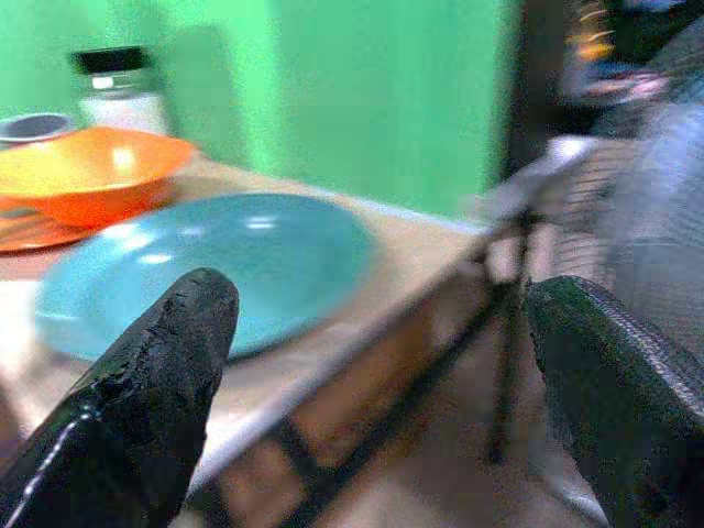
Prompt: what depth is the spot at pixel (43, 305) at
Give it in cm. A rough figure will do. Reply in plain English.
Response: The estimated depth of the spot at pixel (43, 305) from the camera is 27cm.

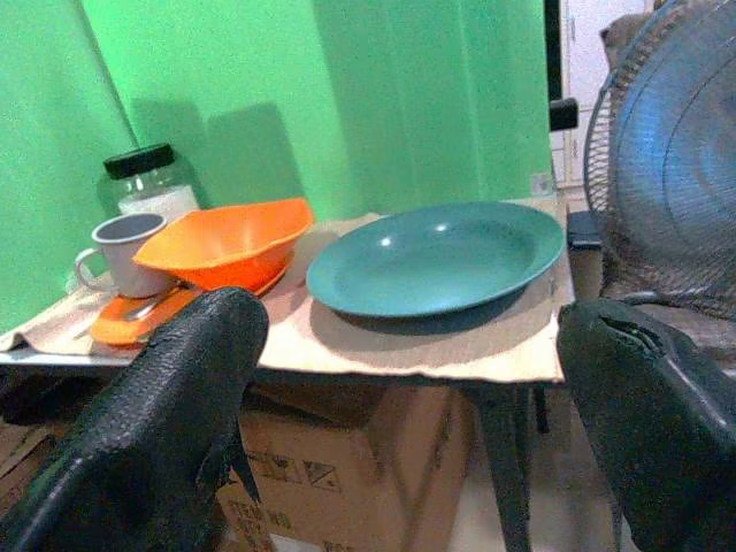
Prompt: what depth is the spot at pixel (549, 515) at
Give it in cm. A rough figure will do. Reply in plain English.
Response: The estimated depth of the spot at pixel (549, 515) from the camera is 88cm.

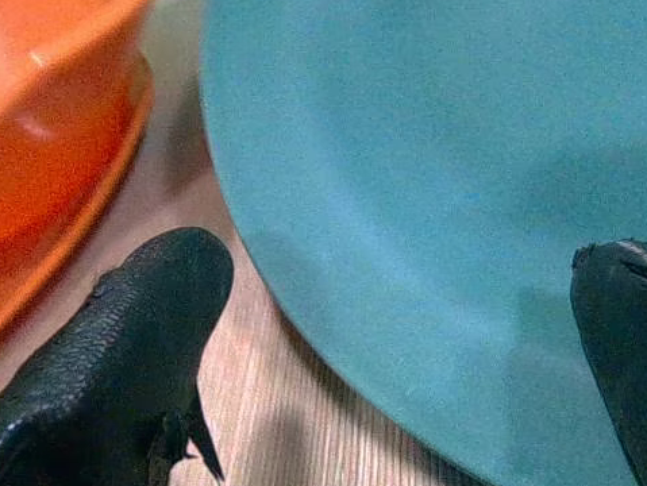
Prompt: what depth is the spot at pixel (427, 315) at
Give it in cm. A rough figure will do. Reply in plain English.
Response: The estimated depth of the spot at pixel (427, 315) from the camera is 11cm.

